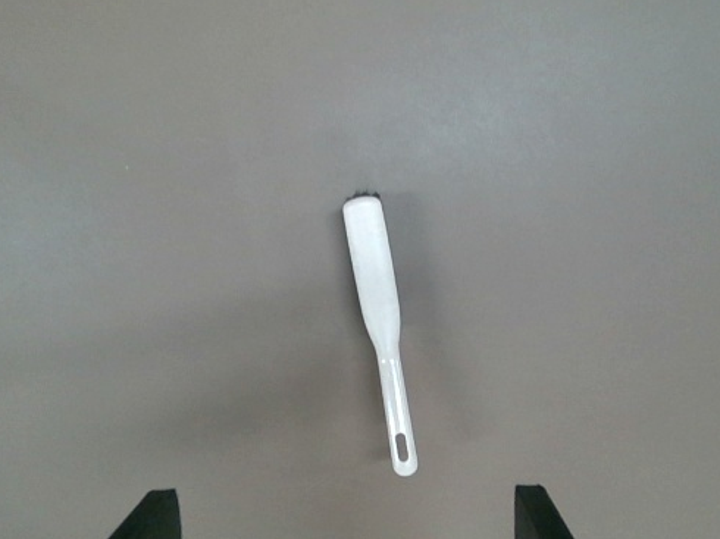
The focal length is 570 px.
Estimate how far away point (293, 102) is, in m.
0.572
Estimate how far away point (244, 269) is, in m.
0.606
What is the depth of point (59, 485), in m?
0.656
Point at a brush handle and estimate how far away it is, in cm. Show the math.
Position in the image: (390, 367)
Endpoints: (388, 358), (406, 474)
Size in pixels = sqrt((406 - 388)^2 + (474 - 358)^2) = 117 px
True size ≈ 11.7 cm
Depth = focal length * true size / size in pixels = 570 * 11.7 / 117 = 57.0 cm
